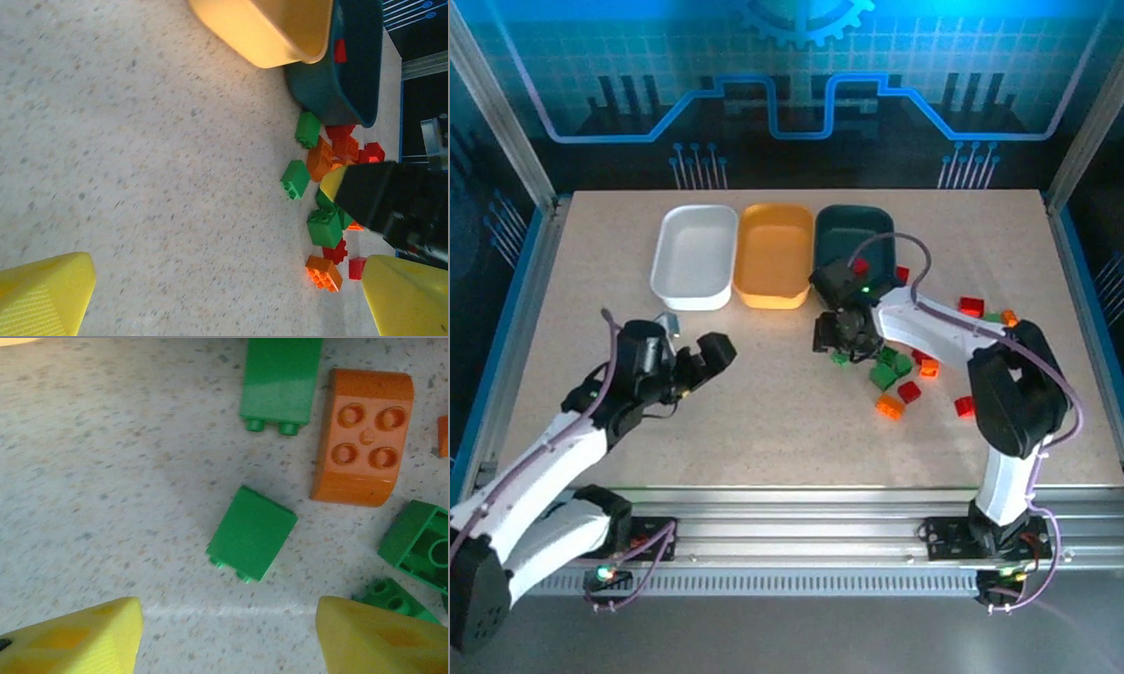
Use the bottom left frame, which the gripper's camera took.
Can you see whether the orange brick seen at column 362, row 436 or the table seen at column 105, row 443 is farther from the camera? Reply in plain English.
The table is further away.
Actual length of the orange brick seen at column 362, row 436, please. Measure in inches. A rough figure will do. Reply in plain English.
2 inches or so.
